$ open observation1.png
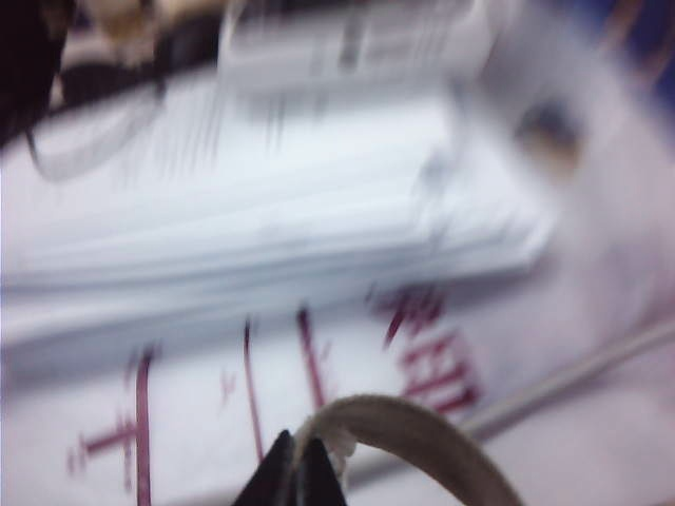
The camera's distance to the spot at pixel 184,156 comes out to 310 mm.
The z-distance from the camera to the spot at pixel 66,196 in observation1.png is 308 mm.
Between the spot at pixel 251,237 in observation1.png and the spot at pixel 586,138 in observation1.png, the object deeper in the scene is the spot at pixel 586,138 in observation1.png.
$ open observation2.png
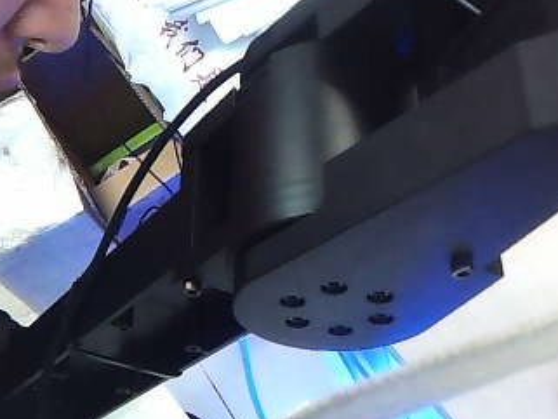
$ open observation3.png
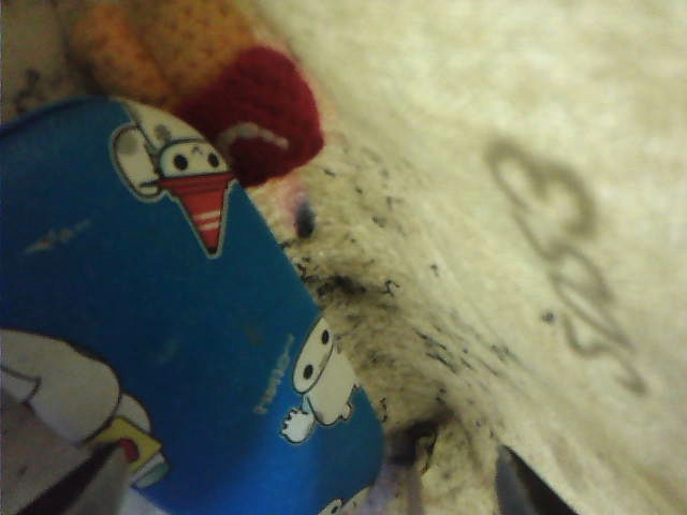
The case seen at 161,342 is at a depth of 96 mm.
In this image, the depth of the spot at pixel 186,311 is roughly 99 mm.
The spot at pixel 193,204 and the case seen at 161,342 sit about 28 mm from each other.
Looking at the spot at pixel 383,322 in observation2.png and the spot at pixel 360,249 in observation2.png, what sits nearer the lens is the spot at pixel 360,249 in observation2.png.
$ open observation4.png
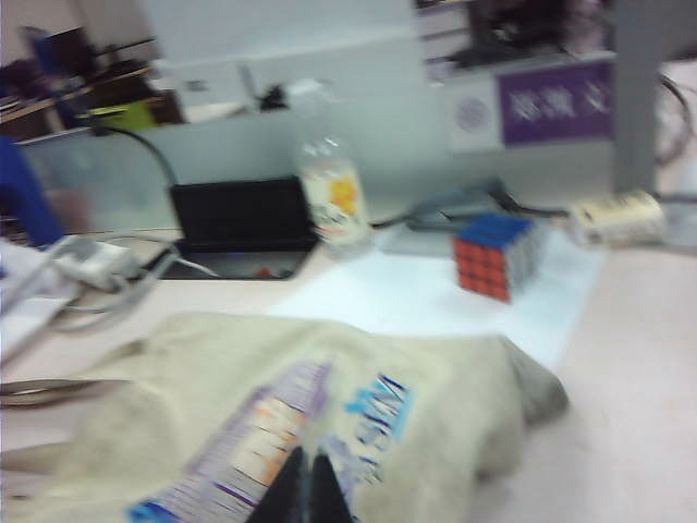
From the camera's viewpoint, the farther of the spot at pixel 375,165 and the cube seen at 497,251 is the spot at pixel 375,165.
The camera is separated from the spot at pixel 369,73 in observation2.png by 221 mm.
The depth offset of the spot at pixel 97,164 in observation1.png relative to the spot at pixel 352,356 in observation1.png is 78 mm.
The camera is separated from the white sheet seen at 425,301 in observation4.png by 507 mm.
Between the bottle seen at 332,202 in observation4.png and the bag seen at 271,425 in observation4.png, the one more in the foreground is the bag.
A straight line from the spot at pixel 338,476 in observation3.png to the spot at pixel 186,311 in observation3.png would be 67 mm long.
